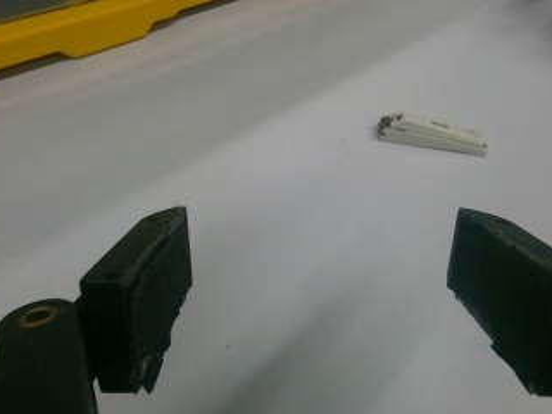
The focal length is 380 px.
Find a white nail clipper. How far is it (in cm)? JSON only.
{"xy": [406, 128], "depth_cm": 22.9}
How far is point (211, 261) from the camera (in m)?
0.175
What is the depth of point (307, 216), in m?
0.197
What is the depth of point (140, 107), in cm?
22.6
